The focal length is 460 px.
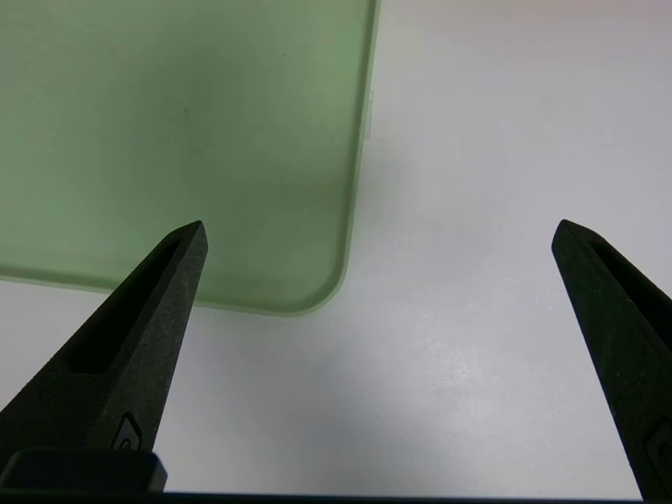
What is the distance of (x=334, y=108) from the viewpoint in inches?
11.09

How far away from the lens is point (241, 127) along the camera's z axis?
0.282m

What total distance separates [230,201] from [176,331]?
192 mm

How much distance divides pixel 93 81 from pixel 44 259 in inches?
4.55

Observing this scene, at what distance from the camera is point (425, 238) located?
28.2 cm

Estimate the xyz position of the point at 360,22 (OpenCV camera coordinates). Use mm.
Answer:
(15, -143, 281)

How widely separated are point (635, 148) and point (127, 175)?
317mm

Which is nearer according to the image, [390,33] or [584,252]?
[584,252]

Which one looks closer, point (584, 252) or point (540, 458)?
point (584, 252)

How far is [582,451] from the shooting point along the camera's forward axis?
280 mm

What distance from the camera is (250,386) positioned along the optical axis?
28.3 cm

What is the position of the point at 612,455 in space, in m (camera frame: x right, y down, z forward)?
(0.173, 0.127, 0.279)

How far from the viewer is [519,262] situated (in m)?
0.281

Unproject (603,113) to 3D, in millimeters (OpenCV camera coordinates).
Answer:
(166, -86, 280)

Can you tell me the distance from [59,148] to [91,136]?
0.85 inches

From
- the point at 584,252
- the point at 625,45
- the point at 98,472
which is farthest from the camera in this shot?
the point at 625,45

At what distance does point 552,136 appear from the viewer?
280 millimetres

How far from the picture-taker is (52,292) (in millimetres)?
285

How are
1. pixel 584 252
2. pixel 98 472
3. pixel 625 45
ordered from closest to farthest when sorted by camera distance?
pixel 98 472
pixel 584 252
pixel 625 45

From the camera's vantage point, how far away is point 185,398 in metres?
0.284

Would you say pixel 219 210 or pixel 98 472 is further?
pixel 219 210

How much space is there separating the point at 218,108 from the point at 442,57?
0.142 m

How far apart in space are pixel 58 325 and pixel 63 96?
5.66 inches
